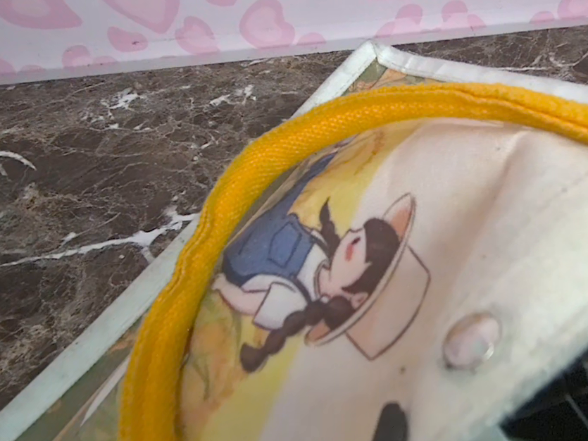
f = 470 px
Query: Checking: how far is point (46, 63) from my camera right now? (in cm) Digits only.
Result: 57.5
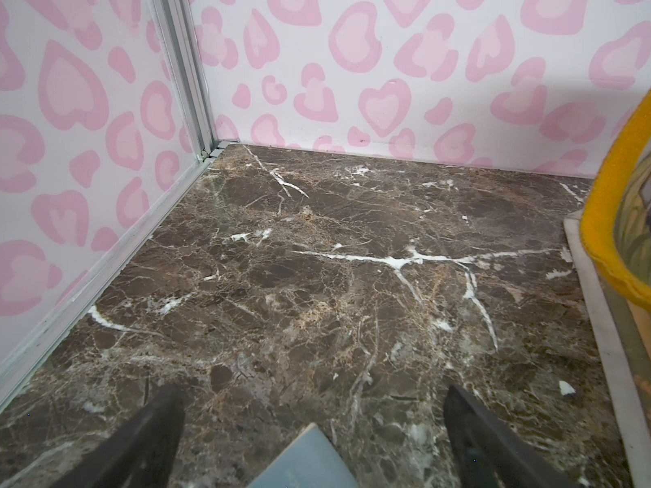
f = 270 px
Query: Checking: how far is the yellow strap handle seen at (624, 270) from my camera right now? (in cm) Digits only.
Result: 16.7
